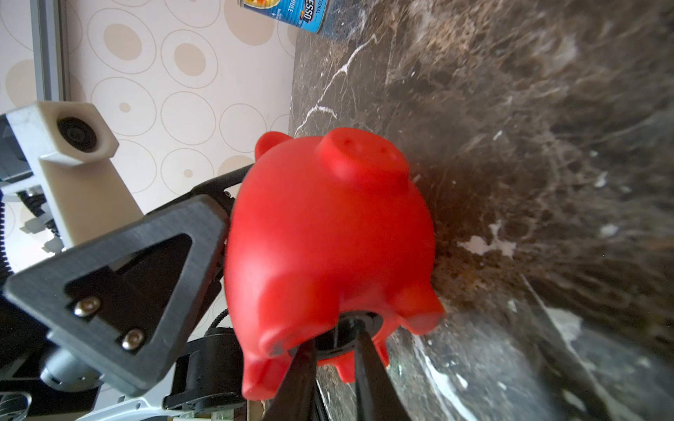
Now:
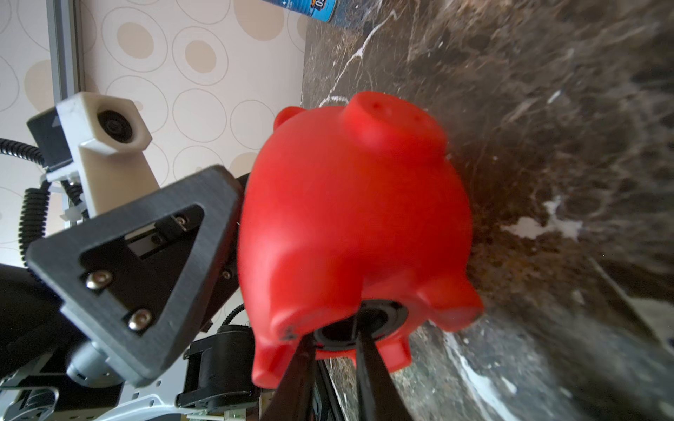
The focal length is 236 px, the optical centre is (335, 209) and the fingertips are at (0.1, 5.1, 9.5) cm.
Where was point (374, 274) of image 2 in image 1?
[350, 291]
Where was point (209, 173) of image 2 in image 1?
[196, 204]
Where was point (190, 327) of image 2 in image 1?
[182, 341]
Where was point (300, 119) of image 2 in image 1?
[280, 150]
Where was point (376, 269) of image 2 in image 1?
[352, 286]
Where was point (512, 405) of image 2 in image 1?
[464, 397]
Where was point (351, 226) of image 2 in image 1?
[328, 251]
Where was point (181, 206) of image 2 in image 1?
[168, 235]
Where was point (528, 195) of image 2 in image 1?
[478, 217]
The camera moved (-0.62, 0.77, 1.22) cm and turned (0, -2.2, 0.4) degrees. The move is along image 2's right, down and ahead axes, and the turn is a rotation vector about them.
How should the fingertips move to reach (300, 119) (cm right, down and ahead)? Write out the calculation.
Same point in image 1: (280, 150)
Lens distortion: small
Without the rotation = (280, 150) rotated by (0, 2.2, -0.4) degrees = (289, 151)
Disparity in y = 151 − 119 = 32 px
Pixels from centre = 151 − 209 = -58 px
Depth = (focal length × move down − pixels from centre × move ahead) ÷ disparity = (236 × 0.77 − (-58) × 1.22) ÷ 32 = (181.72 − (-70.76)) ÷ 32 = 252.48 ÷ 32 = 7.9 cm
Right of the camera ≈ -1.2 cm
Down from the camera ≈ -2.8 cm
Offset = (right, down, depth) − fingertips = (-1.2, -2.8, 7.9) − (0.1, 5.1, 9.5) = (-1.3, -7.9, -1.6) cm
Would the fingertips close on that exact spot? no
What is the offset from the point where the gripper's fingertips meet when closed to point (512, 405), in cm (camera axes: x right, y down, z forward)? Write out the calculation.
Same point in image 1: (464, 397)
Lens distortion: small
Without the rotation = (464, 397) rotated by (0, 2.2, -0.4) degrees = (477, 400)
Disparity in x = 477 − 512 = -35 px
Pixels from centre = 477 − 335 = 142 px
Depth = (focal length × move right − pixels from centre × move ahead) ÷ disparity = (236 × (-0.62) − 142 × 1.22) ÷ (-35) = (-146.32 − 173.24) ÷ (-35) = -319.56 ÷ (-35) = 9.1 cm
Right of the camera ≈ 6.9 cm
Down from the camera ≈ 7.1 cm
Offset = (right, down, depth) − fingertips = (6.9, 7.1, 9.1) − (0.1, 5.1, 9.5) = (6.8, 2.0, -0.4) cm
Would the fingertips close on that exact spot? no
